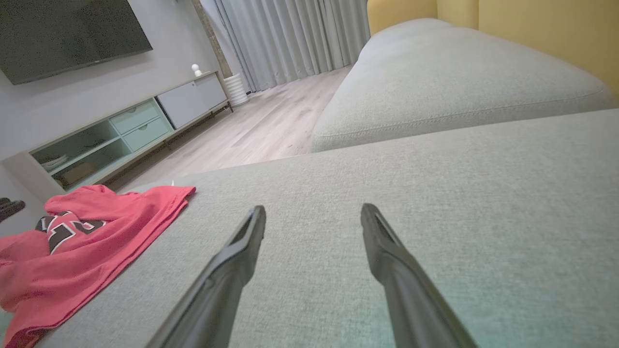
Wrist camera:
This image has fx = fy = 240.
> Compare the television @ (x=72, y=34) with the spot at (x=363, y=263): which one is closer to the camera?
Should be the spot at (x=363, y=263).
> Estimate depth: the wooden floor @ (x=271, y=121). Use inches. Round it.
Somewhere near 81 in.
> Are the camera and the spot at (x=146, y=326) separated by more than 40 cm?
No
